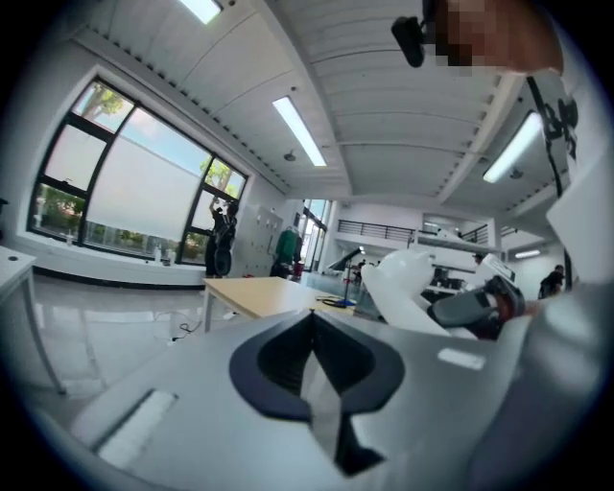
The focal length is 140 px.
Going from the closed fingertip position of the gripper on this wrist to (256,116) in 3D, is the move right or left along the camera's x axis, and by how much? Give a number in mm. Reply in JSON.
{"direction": "left", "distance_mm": 764}

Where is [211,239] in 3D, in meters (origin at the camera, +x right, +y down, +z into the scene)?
(-1.557, -0.041, 2.032)

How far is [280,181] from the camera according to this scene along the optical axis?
11.584 feet

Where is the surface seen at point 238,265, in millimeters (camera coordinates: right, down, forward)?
(-1345, 442, 2542)

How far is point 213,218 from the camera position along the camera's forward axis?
2.053 m

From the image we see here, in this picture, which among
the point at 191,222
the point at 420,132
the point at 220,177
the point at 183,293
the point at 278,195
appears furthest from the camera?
the point at 278,195

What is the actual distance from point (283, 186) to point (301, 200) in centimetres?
117.7

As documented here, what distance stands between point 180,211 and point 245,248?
1.327 metres

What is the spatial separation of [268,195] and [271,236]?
1082 mm

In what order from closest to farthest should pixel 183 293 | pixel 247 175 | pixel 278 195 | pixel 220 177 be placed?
pixel 183 293 → pixel 220 177 → pixel 247 175 → pixel 278 195

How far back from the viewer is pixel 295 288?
1425 mm

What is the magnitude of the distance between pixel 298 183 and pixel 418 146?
2.715 meters

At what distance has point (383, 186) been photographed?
271.3cm

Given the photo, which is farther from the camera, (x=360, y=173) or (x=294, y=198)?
(x=294, y=198)

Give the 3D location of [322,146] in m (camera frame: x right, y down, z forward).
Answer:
(0.210, -1.531, 2.052)

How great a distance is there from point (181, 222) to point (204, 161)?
1176mm

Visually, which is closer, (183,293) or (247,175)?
(183,293)

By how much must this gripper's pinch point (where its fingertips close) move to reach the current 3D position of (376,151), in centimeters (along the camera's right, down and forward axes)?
(99.7, -142.1, 173.3)

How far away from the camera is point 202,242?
94.50 inches

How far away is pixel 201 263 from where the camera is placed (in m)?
2.434

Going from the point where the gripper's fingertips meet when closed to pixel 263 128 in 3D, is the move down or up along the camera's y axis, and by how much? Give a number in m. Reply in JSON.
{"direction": "up", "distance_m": 1.821}

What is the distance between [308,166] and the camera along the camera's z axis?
2.689 metres

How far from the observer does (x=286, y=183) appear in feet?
12.068

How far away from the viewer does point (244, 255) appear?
253.3 cm

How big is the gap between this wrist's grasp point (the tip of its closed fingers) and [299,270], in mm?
4799

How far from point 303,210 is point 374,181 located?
2.781 metres

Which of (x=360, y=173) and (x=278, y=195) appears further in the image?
(x=278, y=195)
